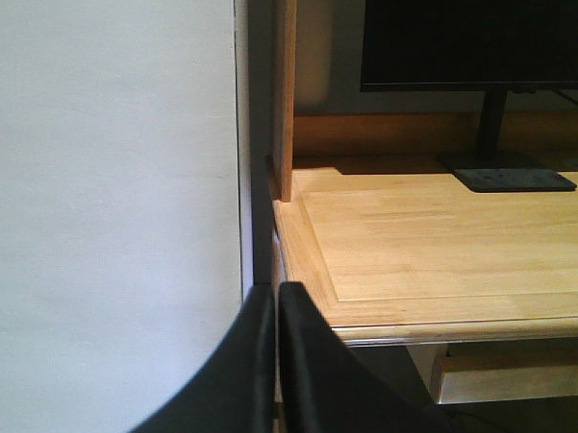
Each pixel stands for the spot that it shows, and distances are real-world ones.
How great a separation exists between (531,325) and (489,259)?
0.388ft

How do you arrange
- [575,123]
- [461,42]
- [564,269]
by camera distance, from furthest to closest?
[575,123], [461,42], [564,269]

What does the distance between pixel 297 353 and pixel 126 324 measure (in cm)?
78.0

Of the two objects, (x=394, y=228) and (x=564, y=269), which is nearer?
(x=564, y=269)

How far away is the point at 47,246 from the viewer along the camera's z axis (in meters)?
0.72

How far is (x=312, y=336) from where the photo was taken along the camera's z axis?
91 millimetres

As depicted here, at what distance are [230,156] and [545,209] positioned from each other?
0.47 m

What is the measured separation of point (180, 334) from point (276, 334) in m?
0.77

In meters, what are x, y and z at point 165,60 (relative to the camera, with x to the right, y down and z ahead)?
(-0.164, -0.208, 0.627)

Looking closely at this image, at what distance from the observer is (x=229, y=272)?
778 mm

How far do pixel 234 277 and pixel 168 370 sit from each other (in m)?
0.22

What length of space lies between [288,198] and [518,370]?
14.91 inches

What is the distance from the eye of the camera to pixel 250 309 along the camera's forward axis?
0.334ft

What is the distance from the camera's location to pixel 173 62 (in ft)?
2.06

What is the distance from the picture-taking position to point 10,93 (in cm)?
62.2

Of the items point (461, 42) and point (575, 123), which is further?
point (575, 123)

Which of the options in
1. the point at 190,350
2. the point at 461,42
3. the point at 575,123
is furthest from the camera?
the point at 575,123

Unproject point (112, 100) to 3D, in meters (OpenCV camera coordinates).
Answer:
(-0.242, -0.159, 0.641)

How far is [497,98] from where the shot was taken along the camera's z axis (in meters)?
0.84

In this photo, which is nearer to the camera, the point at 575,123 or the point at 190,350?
the point at 190,350

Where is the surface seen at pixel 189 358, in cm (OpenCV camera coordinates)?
(-17.4, 25.0, 84.7)

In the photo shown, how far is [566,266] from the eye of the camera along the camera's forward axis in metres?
0.58

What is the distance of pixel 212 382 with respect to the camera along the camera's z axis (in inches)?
2.98
